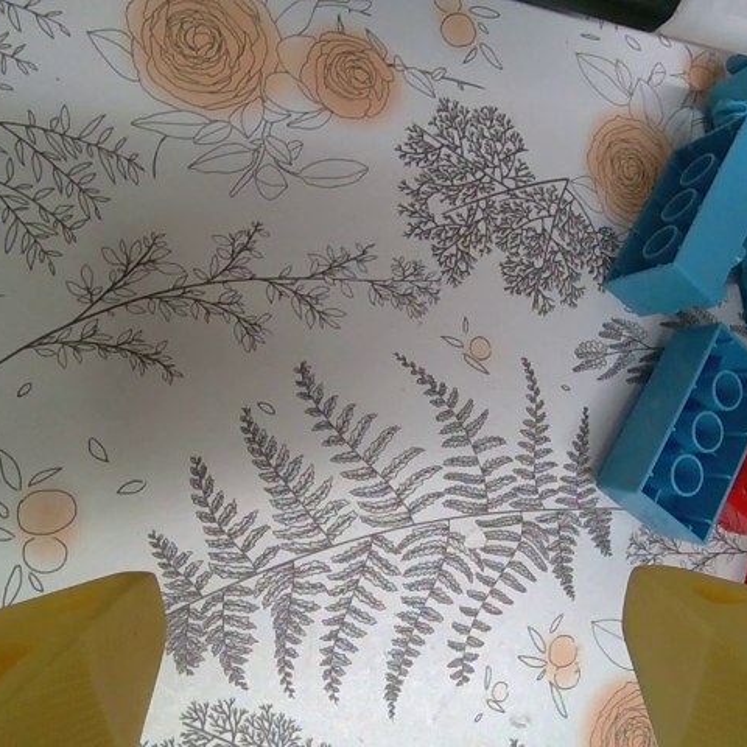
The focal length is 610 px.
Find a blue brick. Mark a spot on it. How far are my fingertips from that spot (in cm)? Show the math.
Where the fingertips would meet: at (395, 596), depth ≈ 9.4 cm
Blue brick: at (669, 470), depth ≈ 18.3 cm
Ahead = object depth − fingertip depth = 18.3 − 9.4 = 8.9 cm
Right of the fingertips ≈ 8.5 cm
Down from the fingertips ≈ -0.5 cm
Distance = √(ahead² + right² + down²) = √(8.9² + 8.5² + (-0.5)²) = 12.3 cm
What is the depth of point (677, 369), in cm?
19.5
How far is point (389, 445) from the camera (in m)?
0.176
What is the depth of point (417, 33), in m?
0.188
